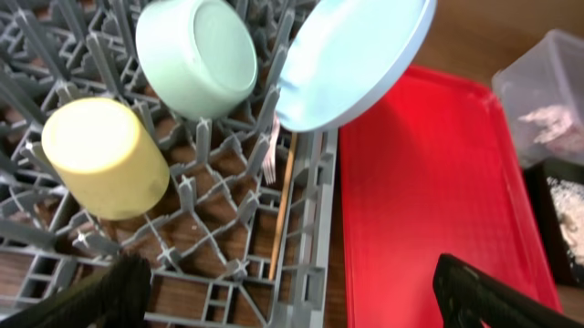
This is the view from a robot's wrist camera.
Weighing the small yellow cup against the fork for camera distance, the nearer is the small yellow cup.
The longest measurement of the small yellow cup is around 9.8cm.
